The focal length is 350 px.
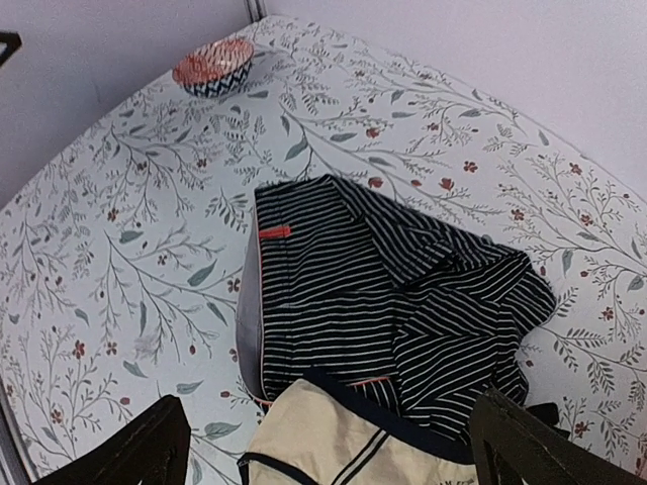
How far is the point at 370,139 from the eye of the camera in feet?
1.226

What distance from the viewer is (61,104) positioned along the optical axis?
0.446 meters

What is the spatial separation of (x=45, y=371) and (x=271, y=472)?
0.268 m

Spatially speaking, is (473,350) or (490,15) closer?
(473,350)

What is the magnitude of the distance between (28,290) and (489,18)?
65.5 centimetres

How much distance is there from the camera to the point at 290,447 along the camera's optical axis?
207 mm

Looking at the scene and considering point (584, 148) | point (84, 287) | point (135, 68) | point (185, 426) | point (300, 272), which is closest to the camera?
point (185, 426)

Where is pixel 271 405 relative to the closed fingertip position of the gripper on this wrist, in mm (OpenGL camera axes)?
(-38, -61, -122)

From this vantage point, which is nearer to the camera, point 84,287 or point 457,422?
point 457,422

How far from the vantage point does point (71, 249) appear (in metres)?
0.339

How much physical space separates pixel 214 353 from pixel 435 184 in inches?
10.36

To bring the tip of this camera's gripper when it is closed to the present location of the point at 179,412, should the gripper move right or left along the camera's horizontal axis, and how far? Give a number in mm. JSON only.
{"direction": "left", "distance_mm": 47}

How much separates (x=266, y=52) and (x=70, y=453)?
23.66 inches

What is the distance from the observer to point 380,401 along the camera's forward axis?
9.06 inches

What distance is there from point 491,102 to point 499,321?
301mm

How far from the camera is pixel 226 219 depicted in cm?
33.6

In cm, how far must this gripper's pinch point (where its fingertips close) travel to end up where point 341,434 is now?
13.3

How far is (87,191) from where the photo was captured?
1.258 feet

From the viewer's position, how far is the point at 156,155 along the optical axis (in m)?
0.399

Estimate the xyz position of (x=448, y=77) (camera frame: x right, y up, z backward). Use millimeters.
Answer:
(174, 230, -429)

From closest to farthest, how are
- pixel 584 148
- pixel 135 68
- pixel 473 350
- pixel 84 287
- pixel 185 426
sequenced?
pixel 185 426
pixel 473 350
pixel 84 287
pixel 584 148
pixel 135 68

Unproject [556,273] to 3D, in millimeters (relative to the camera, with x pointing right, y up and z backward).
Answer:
(219, -32, -274)

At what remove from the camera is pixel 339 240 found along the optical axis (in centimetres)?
30.4

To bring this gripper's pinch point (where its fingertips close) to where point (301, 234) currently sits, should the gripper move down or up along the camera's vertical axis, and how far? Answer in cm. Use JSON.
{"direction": "up", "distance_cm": 5.7}

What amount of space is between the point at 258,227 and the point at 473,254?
0.646 feet

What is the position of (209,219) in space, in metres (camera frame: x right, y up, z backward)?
(-0.118, 0.021, -0.338)

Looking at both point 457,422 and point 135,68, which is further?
point 135,68
